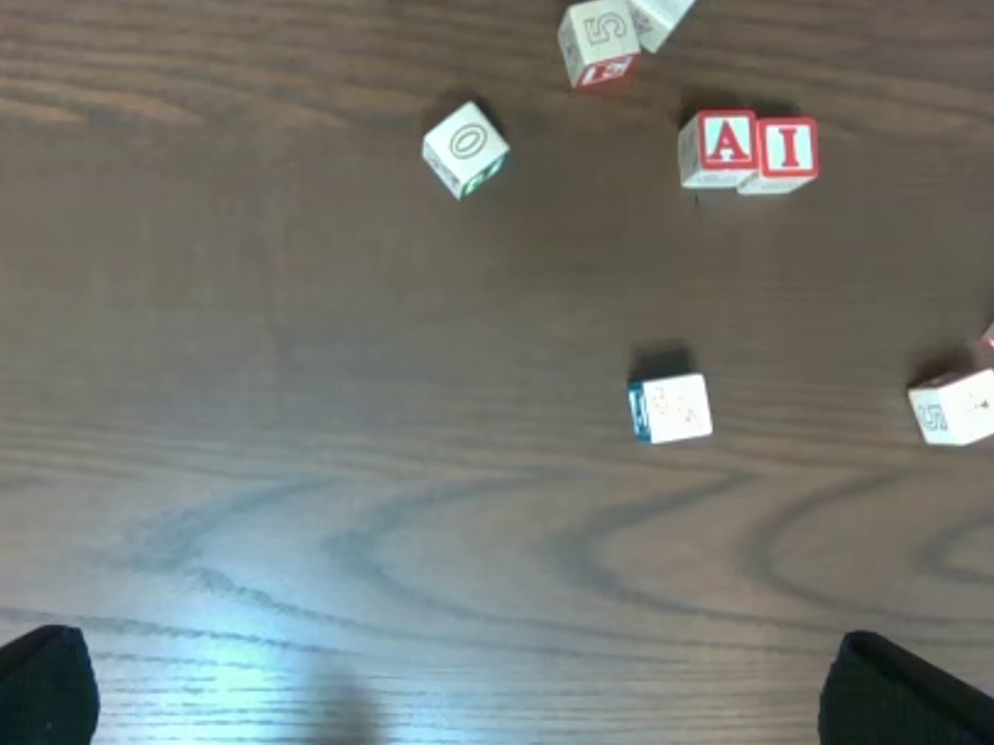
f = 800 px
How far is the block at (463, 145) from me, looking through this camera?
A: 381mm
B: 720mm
A
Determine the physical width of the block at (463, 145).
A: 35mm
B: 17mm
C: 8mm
A
